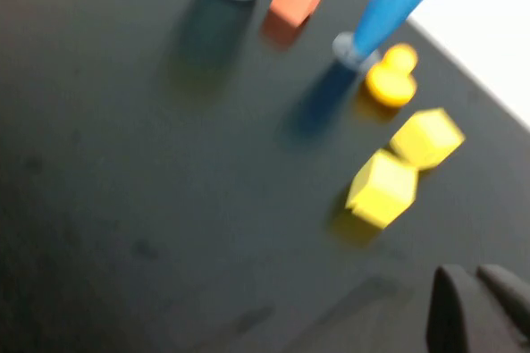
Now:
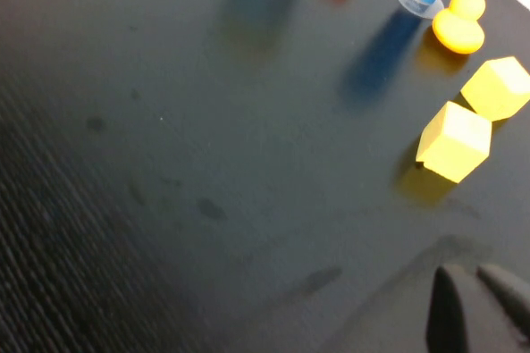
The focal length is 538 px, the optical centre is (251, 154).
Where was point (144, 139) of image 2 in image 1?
[83, 180]
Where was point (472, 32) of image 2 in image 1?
[402, 86]
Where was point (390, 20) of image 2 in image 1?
[327, 72]
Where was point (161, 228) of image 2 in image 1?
[95, 269]
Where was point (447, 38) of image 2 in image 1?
[379, 92]
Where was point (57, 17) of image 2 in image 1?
[3, 58]
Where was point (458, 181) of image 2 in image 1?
[384, 227]
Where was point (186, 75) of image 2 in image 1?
[129, 118]
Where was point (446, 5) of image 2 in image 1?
[380, 59]
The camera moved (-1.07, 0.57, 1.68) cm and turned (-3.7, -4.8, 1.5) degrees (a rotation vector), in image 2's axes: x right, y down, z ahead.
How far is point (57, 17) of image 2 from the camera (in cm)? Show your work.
Match in image 1: (3, 58)
Lens distortion: small
Without the rotation = (3, 58) rotated by (3.7, 4.8, -1.5) degrees = (50, 31)
Disparity in y = 31 − 17 = 14 px
Pixels from centre = 31 − 154 = -123 px
Depth = (focal length × move down − pixels from centre × move ahead) / disparity = (538 × 0.57 − (-123) × 1.68) / 14 = (306.66 − (-206.64)) / 14 = 513.3 / 14 = 36.7 cm
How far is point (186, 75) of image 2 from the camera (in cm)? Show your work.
Match in image 1: (129, 118)
Lens distortion: small
Without the rotation = (129, 118) rotated by (3.7, 4.8, -1.5) degrees = (174, 86)
Disparity in x = 174 − 186 = -12 px
Pixels from centre = 174 − 251 = -77 px
Depth = (focal length × move right − pixels from centre × move ahead) / disparity = (538 × (-1.07) − (-77) × 1.68) / (-12) = (-575.66 − (-129.36)) / (-12) = -446.3 / (-12) = 37.2 cm
